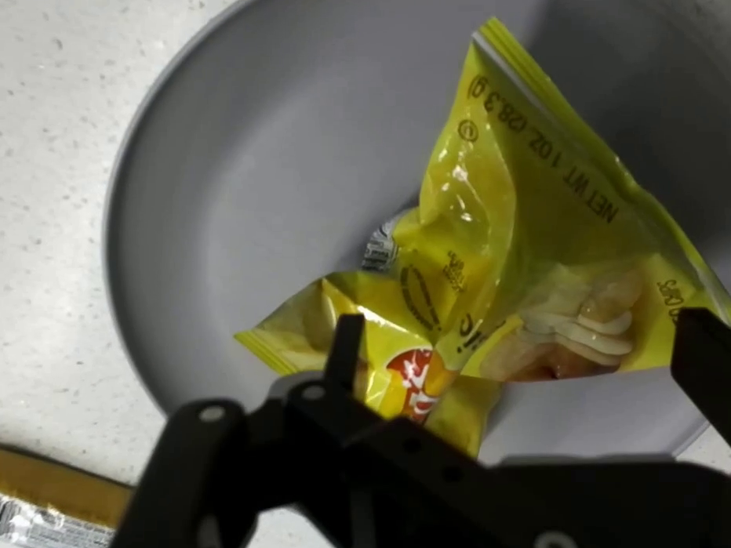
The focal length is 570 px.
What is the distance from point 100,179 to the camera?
23.2 cm

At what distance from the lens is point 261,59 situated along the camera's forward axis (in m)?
0.202

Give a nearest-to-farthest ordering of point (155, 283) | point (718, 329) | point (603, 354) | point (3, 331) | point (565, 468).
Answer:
point (565, 468) < point (718, 329) < point (603, 354) < point (155, 283) < point (3, 331)

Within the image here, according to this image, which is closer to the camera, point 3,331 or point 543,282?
point 543,282

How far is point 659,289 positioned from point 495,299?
0.190 ft

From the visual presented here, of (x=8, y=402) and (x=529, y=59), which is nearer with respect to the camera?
(x=529, y=59)

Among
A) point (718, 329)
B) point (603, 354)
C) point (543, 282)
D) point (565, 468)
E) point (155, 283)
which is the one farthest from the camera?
point (155, 283)

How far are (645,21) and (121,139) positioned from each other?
0.191 meters

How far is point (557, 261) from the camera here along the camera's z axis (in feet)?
0.496

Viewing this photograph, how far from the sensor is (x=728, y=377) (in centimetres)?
12.5

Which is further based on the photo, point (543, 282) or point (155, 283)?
point (155, 283)

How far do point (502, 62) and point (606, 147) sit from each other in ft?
0.122

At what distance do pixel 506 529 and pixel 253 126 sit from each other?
0.177 metres

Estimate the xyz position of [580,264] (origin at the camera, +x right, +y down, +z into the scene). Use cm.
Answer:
(6.0, -0.3, 15.4)

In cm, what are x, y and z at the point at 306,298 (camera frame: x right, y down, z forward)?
(-2.0, 0.8, 19.7)

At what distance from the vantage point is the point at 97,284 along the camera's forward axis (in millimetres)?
255

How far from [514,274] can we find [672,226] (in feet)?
0.170

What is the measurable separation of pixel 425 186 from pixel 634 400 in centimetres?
16.6

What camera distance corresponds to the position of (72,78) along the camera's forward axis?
21.4 centimetres

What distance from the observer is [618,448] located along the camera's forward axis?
0.276 metres

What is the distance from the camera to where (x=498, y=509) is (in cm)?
7.4

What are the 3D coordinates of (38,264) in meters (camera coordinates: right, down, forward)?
(-0.136, -0.004, 0.252)

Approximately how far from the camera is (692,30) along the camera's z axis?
177mm
